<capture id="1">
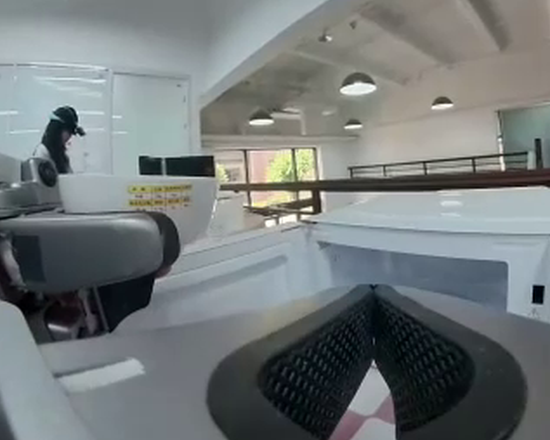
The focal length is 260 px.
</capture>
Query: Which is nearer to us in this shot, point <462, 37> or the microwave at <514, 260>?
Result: The microwave at <514, 260>.
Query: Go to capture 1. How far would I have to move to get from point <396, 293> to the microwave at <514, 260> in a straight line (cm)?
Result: 20 cm.
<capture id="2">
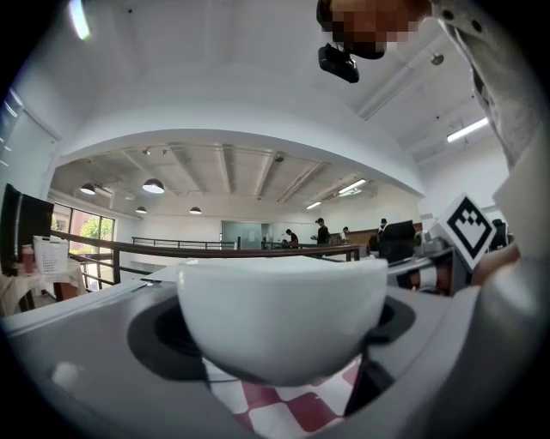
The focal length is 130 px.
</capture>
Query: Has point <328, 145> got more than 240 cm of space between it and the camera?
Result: No.
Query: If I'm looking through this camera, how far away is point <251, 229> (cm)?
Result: 549 cm.
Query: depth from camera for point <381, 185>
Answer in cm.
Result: 395 cm.
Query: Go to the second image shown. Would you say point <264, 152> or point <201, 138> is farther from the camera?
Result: Point <264, 152>.
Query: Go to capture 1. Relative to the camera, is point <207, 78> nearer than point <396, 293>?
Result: No.
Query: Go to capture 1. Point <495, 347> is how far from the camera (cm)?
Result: 6 cm.
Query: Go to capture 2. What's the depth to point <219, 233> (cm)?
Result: 493 cm.
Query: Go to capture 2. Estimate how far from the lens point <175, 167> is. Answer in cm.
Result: 340 cm.
